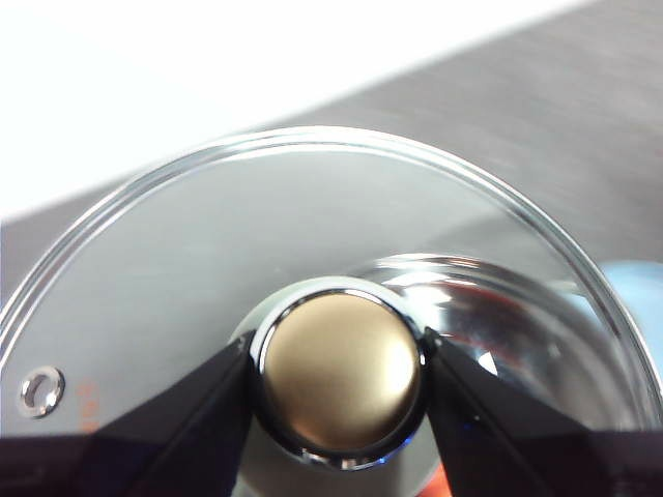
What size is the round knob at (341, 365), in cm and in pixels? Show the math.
Physical size ≈ 3.6 cm
Edges: (341, 293), (341, 450)
Size in the image = 450 - 293 = 157 px
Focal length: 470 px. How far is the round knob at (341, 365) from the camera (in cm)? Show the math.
Depth = focal length · physical size / size in the image = 470 · 3.6 / 157 = 10.8 cm
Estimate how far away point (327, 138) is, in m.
0.25
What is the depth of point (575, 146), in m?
0.65
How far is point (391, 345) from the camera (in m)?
0.11
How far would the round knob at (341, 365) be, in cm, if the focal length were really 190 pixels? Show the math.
Depth = focal length · physical size / size in the image = 190 · 3.6 / 157 = 4.4 cm
